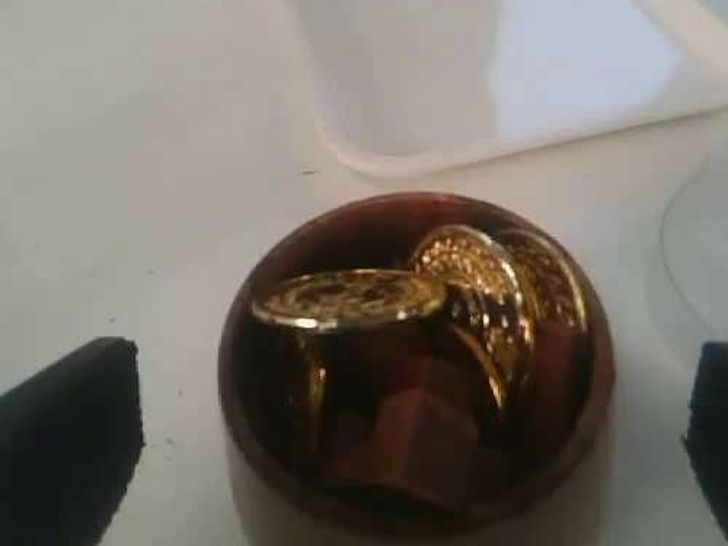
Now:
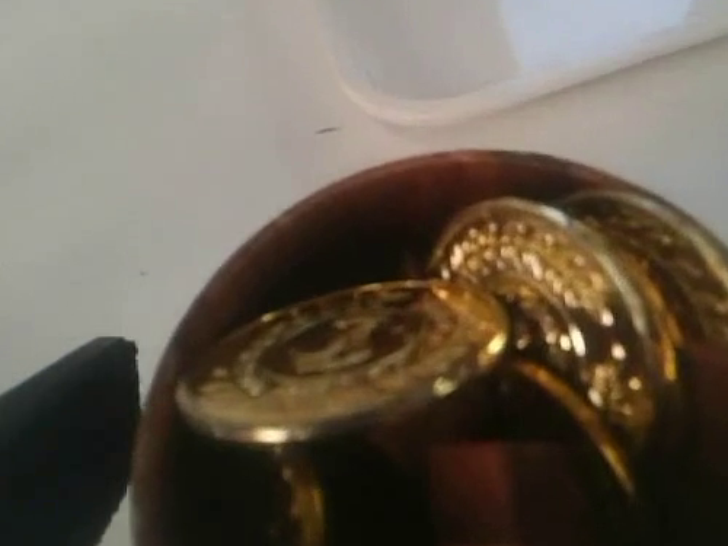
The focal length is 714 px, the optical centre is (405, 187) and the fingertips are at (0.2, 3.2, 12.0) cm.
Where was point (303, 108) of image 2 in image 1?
[290, 155]
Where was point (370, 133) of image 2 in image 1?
[344, 178]
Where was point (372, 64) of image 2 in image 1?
[351, 124]
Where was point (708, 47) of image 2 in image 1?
[621, 133]
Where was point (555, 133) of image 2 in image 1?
[493, 188]
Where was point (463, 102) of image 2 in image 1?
[421, 160]
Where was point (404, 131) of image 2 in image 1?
[371, 179]
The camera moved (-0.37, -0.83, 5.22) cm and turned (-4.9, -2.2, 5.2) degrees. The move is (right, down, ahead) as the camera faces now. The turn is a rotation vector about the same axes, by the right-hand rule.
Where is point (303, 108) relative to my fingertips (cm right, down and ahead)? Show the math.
In image 1: (290, 155)
Lens distortion: small, but the shift is too small to rely on once the turn is undone
Depth ≈ 21.3 cm
Right of the camera = (x - centre x) * depth / focal length = (303 - 405) * 21.3 / 714 = -3.0 cm
Down from the camera = (y - centre y) * depth / focal length = (108 - 187) * 21.3 / 714 = -2.4 cm
From the fingertips = (right, down, depth) - fingertips = (-3.0, -2.4, 21.3) - (0.2, 3.2, 12.0) = (-3.2, -5.6, 9.3) cm
Between the fingers? no
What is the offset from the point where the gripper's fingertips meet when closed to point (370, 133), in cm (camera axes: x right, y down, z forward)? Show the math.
In image 1: (344, 178)
Lens distortion: small
Corrected for the turn = (344, 178) rotated by (4.9, 2.2, -5.2) degrees = (368, 121)
Disparity in y = 121 - 133 = -12 px
Pixels from centre = 121 - 187 = -66 px
Depth = (focal length * move down - pixels from centre * move ahead) / disparity = (714 * (-0.83) - (-66) * 5.22) / (-12) = (-592.62 - (-344.52)) / (-12) = -248.1 / (-12) = 20.7 cm
Right of the camera = (x - centre x) * depth / focal length = (370 - 405) * 20.7 / 714 = -1.0 cm
Down from the camera = (y - centre y) * depth / focal length = (133 - 187) * 20.7 / 714 = -1.6 cm
From the fingertips = (right, down, depth) - fingertips = (-1.0, -1.6, 20.7) - (0.2, 3.2, 12.0) = (-1.2, -4.8, 8.7) cm
Between the fingers? no
